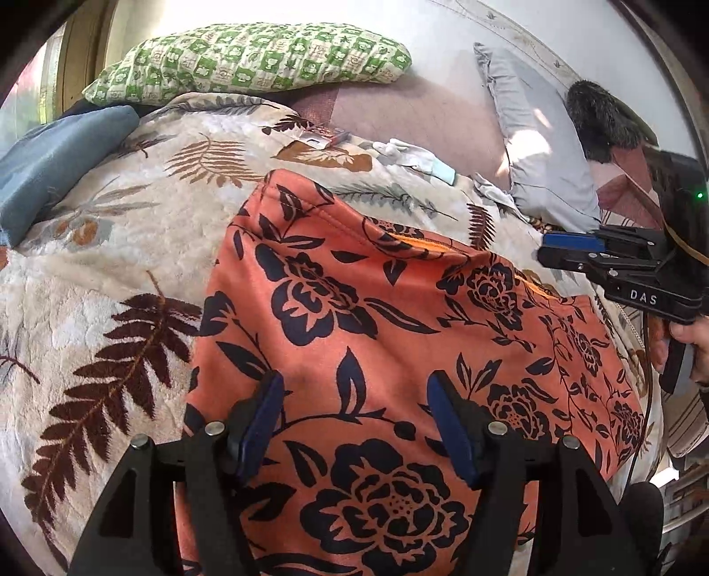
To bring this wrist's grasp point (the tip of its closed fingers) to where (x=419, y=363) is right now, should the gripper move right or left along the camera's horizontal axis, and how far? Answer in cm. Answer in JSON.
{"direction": "right", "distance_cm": 3.8}

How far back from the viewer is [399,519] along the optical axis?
9.3 centimetres

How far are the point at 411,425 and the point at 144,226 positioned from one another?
0.25 metres

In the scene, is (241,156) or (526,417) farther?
(241,156)

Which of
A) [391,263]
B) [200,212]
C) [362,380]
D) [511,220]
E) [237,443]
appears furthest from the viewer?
[511,220]

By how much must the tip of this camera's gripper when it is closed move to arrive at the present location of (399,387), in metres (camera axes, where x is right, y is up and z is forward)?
(0.023, -0.007, 0.001)

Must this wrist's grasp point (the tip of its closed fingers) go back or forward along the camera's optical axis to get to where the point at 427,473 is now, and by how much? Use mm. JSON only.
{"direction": "back", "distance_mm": 21}

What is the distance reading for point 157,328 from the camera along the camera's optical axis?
0.13 meters

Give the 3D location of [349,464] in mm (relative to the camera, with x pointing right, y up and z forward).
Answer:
(-2, -71, 107)

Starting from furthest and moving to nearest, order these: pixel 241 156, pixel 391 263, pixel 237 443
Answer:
pixel 241 156, pixel 391 263, pixel 237 443

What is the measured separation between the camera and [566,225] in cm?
47.8

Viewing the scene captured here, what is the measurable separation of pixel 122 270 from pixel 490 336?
0.911 ft

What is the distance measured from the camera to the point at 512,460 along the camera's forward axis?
5.8 centimetres

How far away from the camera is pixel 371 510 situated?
9.4 centimetres

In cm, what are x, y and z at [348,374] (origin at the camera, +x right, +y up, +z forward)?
(-0.3, -3.4, 12.9)

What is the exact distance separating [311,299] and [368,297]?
41 mm

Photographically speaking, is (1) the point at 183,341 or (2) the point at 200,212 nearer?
(1) the point at 183,341

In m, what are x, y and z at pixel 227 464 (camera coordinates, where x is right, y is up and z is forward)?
(-0.036, -0.046, 0.062)

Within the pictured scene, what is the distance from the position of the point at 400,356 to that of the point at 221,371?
9.3 cm

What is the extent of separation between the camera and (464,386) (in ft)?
0.49

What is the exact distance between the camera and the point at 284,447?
0.10m

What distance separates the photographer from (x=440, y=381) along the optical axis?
0.330 ft

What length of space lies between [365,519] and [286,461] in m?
0.04

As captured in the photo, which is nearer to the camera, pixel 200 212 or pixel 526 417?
pixel 526 417

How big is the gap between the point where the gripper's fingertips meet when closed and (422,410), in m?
0.04

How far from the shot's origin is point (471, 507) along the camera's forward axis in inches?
3.91

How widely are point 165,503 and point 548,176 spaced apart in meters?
0.70
